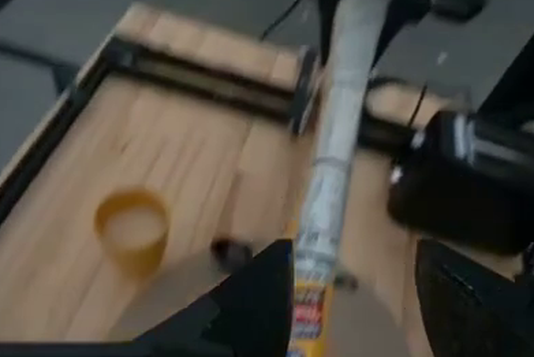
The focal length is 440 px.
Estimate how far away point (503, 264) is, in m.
0.702
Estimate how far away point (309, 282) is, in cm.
26.6
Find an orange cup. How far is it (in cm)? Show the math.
Location: (131, 216)
Opposite edges: (131, 189), (131, 274)
Size in pixels = 274 - 189 = 85 px
Real size ~ 9.9 cm
Depth = focal length * real size / size in pixels = 440 * 9.9 / 85 = 51.2 cm
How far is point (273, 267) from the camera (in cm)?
8.8
